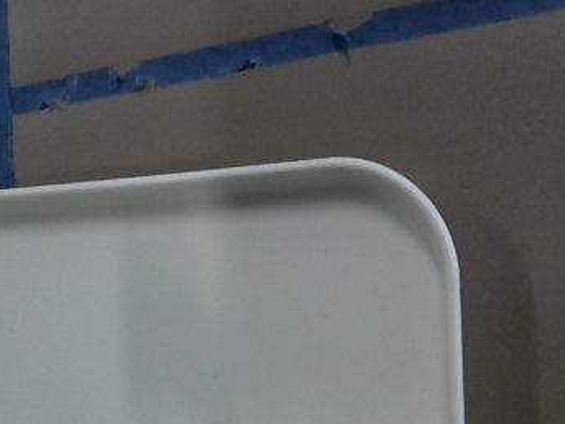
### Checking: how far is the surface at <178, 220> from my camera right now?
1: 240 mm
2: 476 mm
1

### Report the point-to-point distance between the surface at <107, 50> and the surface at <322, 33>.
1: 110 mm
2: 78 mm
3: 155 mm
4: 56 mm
2

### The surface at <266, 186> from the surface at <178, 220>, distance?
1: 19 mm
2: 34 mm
2

